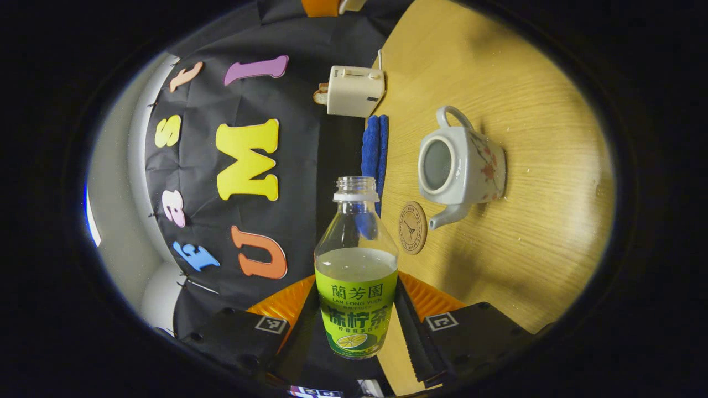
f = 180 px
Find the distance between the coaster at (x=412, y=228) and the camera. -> ~26 cm
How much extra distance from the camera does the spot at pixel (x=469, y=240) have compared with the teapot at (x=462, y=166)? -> ~6 cm
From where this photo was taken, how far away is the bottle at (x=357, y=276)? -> ~9 cm
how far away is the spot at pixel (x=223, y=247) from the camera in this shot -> ~66 cm
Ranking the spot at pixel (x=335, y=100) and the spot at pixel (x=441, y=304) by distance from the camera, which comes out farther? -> the spot at pixel (x=335, y=100)
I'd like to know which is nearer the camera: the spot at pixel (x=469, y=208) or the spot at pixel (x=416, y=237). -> the spot at pixel (x=469, y=208)
